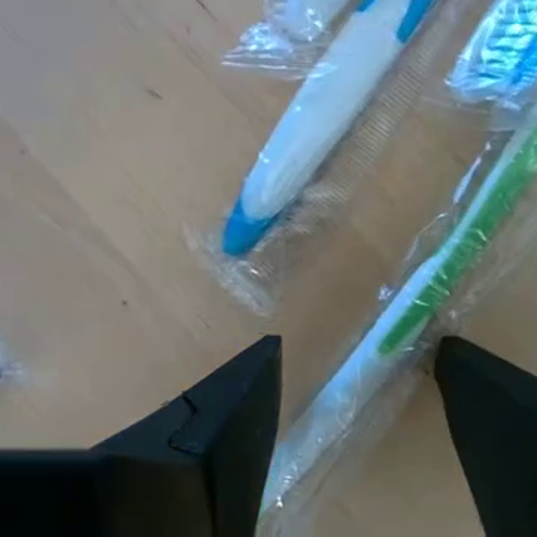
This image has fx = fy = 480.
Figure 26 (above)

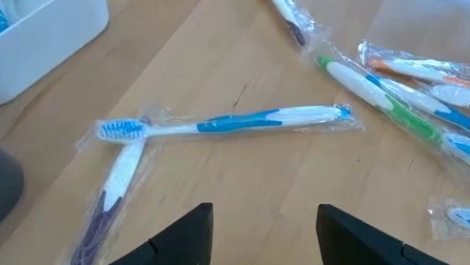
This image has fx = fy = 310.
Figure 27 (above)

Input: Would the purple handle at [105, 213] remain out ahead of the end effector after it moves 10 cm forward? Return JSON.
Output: {"value": false}
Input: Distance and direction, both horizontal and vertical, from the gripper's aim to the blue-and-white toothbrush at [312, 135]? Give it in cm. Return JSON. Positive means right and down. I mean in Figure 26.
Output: {"right_cm": -1.1, "down_cm": -4.8}
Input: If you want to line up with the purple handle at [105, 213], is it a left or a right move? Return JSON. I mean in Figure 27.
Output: {"value": "left"}
